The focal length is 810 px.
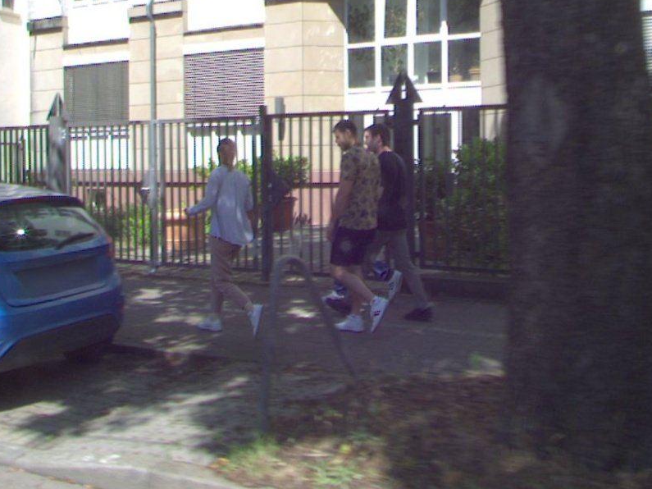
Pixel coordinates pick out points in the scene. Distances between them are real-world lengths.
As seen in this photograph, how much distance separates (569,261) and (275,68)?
13.4 meters

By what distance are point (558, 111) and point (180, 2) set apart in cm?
1524

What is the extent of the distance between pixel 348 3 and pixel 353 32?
0.60 m

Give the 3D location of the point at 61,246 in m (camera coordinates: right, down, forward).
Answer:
(-1.86, 0.01, 5.66)

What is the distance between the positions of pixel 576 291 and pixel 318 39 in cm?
1325

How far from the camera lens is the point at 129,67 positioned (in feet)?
60.4

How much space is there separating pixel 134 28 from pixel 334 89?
5.29 m

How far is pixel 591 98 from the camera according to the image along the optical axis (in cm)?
348

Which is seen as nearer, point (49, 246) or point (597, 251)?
point (597, 251)

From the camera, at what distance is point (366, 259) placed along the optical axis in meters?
7.00

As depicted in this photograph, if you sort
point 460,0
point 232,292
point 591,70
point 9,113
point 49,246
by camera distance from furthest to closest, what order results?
point 9,113
point 460,0
point 232,292
point 49,246
point 591,70

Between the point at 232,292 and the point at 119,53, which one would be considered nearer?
the point at 232,292

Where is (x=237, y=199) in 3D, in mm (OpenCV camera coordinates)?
(-760, -368, 6890)

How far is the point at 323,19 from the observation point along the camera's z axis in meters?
16.1

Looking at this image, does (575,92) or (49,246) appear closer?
(575,92)

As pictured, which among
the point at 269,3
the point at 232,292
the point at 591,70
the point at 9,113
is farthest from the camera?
the point at 9,113

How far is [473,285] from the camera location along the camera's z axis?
8404 mm

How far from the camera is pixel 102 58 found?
1875 centimetres

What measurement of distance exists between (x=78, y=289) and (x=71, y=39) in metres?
15.2

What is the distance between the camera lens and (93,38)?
62.7ft

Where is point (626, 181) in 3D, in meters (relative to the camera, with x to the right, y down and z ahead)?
(1.30, -0.26, 3.48)

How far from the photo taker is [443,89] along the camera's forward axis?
15293 mm

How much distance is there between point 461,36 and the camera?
1833cm
